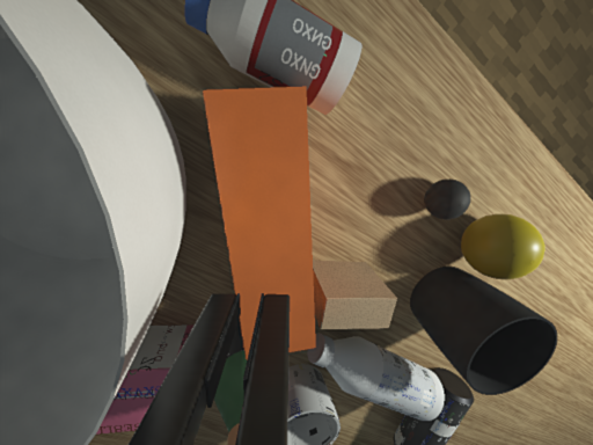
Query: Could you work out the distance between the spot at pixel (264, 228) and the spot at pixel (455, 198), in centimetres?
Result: about 18.5 cm
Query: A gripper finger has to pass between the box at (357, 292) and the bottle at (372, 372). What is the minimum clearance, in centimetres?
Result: about 4.4 cm
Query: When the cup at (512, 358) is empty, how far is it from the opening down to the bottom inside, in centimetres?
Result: about 8.7 cm
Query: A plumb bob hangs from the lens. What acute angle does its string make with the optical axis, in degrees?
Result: about 22 degrees
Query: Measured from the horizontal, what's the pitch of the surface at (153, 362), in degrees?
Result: about 90 degrees
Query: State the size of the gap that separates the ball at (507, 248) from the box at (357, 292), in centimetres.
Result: about 9.7 cm
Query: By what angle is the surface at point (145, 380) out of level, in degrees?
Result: about 0 degrees
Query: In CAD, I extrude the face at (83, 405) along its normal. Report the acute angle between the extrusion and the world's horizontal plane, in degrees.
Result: about 2 degrees
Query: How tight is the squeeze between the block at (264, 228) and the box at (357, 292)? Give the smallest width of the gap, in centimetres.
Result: about 1.5 cm
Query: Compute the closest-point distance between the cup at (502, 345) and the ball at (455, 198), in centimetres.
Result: about 7.0 cm
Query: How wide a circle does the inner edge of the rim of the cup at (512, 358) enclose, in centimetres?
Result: about 8.6 cm
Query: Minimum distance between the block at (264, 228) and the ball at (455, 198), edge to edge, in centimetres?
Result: about 13.3 cm
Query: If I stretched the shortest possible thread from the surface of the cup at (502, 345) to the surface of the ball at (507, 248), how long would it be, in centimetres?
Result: about 0.7 cm
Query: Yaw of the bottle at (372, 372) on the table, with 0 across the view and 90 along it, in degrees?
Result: about 35 degrees
